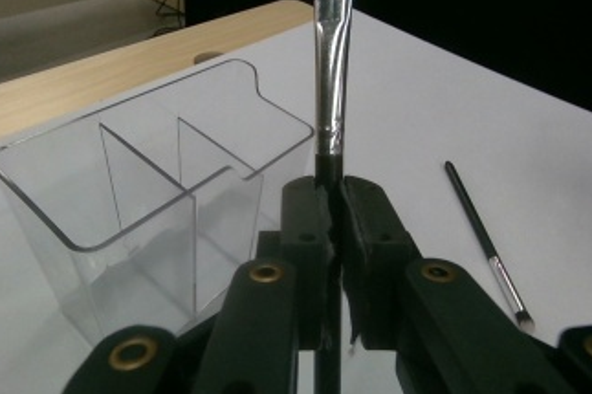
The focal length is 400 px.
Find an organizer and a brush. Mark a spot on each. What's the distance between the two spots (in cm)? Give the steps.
Organizer: at (142, 187), depth ~ 16.6 cm
Brush: at (514, 301), depth ~ 25.3 cm
Difference in the image plane ~ 21.8 cm
Depth difference = 25.3 - 16.6 = 8.7 cm
Straight-line distance = sqrt(difference in the image plane**2 + depth difference**2) = sqrt(21.8**2 + 8.7**2) = 23.5 cm
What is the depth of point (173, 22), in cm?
186.2
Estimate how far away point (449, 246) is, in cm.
28.0
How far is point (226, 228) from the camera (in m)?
0.179
